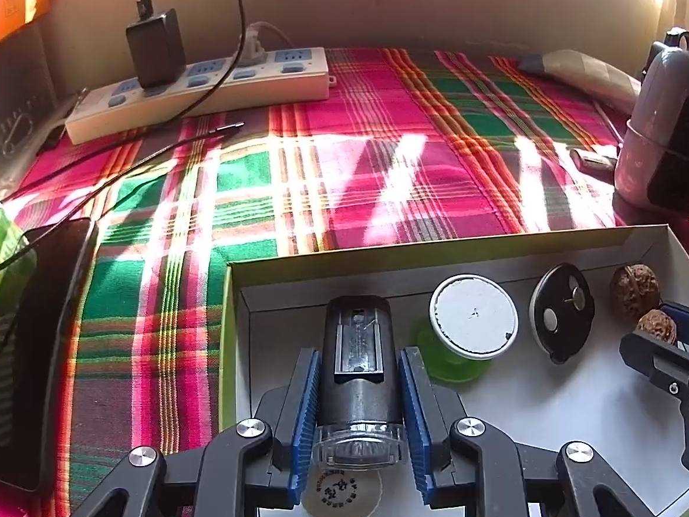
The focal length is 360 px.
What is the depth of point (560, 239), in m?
0.15
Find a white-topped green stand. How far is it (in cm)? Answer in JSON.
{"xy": [469, 318], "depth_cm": 12.1}
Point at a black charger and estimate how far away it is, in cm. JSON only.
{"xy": [155, 50], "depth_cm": 23.0}
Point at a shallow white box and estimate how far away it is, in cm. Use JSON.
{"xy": [646, 239], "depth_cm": 16.3}
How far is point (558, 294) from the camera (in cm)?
14.0
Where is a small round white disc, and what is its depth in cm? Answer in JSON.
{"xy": [339, 497], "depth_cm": 9.5}
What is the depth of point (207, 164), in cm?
22.3
